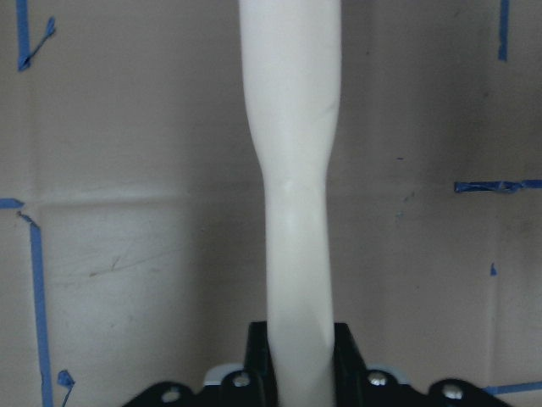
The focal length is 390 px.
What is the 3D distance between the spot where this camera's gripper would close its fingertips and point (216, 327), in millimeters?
276

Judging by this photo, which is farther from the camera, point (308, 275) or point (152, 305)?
point (152, 305)

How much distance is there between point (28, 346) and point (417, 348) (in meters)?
0.415

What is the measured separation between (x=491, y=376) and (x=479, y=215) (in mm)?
193

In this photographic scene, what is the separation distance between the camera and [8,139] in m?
0.377

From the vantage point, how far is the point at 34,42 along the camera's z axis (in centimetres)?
37.2

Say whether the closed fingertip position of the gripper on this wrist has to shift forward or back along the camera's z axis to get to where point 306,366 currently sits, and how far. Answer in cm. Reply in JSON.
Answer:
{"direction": "back", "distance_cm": 2.1}

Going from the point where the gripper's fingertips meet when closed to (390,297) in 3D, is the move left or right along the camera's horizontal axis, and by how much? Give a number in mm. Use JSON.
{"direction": "right", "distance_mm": 119}

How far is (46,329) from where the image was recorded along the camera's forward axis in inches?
15.61

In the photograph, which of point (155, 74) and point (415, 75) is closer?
point (155, 74)

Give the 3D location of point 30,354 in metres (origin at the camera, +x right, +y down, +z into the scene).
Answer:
(-0.247, 0.152, 0.397)

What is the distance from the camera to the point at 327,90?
14.8 cm

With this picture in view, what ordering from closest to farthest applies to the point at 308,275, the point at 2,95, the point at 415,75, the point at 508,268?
the point at 308,275 → the point at 2,95 → the point at 415,75 → the point at 508,268

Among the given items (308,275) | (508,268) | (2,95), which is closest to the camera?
(308,275)

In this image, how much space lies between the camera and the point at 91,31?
0.378 m

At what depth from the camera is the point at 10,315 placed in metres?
0.391

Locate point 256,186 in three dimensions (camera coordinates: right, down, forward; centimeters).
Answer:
(-1.8, -2.0, 41.0)

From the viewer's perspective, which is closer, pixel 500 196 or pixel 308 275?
pixel 308 275

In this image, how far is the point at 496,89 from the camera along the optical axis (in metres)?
0.433

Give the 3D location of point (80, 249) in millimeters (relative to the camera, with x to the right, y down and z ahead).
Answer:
(-193, 45, 394)

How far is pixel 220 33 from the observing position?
15.45 inches

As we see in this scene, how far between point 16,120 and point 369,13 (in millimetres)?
368

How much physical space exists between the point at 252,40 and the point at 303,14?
2.1 cm

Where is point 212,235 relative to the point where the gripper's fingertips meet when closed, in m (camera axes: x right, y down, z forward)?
(-0.075, -0.026, 0.248)

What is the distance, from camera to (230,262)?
0.413 meters

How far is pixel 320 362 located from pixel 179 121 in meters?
0.312

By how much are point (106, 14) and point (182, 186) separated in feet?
0.589
